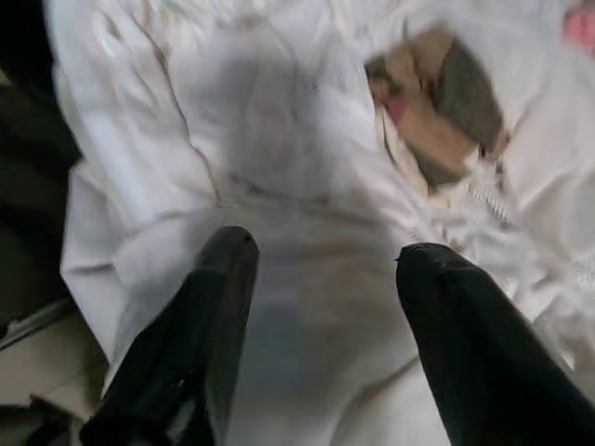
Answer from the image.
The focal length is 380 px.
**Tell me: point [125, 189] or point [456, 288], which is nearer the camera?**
point [456, 288]

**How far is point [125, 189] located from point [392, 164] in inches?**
around 5.2 inches

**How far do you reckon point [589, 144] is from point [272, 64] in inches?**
around 7.3 inches

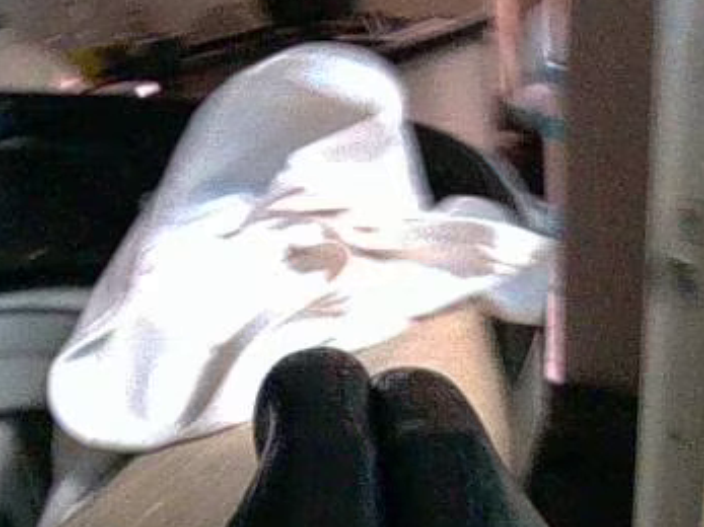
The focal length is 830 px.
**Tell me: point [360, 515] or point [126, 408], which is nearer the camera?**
point [360, 515]

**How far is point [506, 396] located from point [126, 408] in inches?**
around 5.8 inches

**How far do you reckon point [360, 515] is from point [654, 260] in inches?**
around 16.6 inches

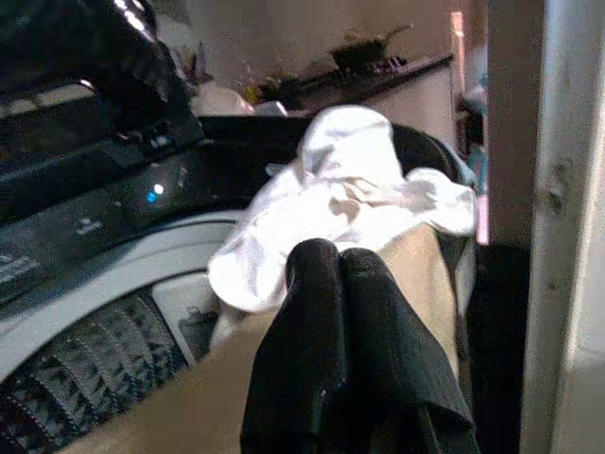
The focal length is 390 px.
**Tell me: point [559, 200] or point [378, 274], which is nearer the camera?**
point [378, 274]

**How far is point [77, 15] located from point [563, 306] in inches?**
around 23.2 inches

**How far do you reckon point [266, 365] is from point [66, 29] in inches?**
around 17.8 inches

